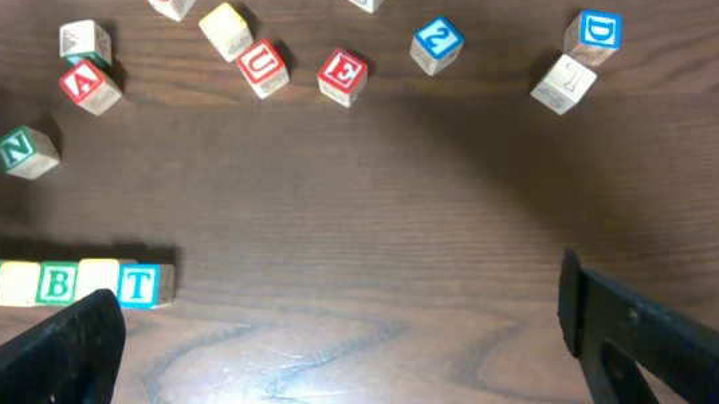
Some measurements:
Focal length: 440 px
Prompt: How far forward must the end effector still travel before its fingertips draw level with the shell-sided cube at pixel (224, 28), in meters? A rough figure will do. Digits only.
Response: 0.30

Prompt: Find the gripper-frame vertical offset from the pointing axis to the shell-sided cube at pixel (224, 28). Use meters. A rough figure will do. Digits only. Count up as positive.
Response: 0.02

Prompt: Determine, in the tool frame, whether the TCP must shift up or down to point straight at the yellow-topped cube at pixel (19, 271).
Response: down

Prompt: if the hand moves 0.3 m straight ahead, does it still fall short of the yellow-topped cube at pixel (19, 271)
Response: No

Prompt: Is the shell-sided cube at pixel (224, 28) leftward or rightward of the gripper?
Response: left

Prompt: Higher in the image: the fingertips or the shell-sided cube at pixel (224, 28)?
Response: The shell-sided cube at pixel (224, 28)

